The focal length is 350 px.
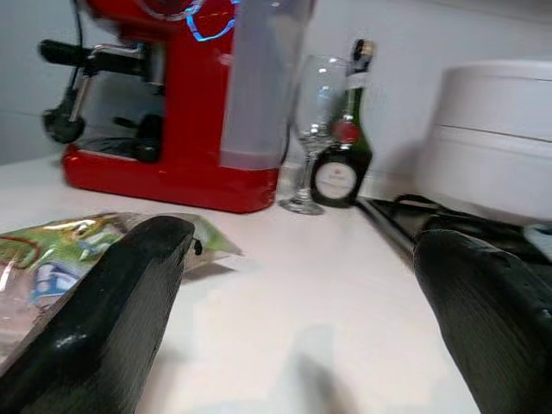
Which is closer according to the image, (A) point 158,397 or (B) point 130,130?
(A) point 158,397

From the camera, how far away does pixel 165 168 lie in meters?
0.391

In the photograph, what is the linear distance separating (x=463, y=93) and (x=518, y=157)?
0.096 m

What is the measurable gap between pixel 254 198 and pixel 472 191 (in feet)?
0.818

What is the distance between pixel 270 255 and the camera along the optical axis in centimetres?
29.7

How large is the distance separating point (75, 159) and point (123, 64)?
0.125m

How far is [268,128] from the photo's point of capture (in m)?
0.403

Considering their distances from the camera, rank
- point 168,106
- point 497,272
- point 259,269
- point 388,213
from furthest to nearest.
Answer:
1. point 388,213
2. point 168,106
3. point 259,269
4. point 497,272

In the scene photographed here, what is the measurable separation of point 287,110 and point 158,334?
1.253ft

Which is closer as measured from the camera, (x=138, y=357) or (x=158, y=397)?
(x=138, y=357)

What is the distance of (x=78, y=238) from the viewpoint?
15.6cm

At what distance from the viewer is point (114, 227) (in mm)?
172

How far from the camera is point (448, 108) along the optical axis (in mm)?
425

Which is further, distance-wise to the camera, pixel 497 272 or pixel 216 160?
pixel 216 160

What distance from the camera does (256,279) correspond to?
249 mm

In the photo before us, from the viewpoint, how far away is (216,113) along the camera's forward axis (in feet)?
1.238

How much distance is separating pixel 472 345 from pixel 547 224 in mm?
396

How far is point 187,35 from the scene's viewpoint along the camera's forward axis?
355 millimetres

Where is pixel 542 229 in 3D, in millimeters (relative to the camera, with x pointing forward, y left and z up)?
(318, -245, -26)

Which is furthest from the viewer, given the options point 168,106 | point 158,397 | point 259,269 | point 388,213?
point 388,213

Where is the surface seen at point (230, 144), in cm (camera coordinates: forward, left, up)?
(38.8, 5.0, 6.4)

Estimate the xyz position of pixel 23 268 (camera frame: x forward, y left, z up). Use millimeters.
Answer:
(136, 98, -26)

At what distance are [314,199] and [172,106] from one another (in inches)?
9.49
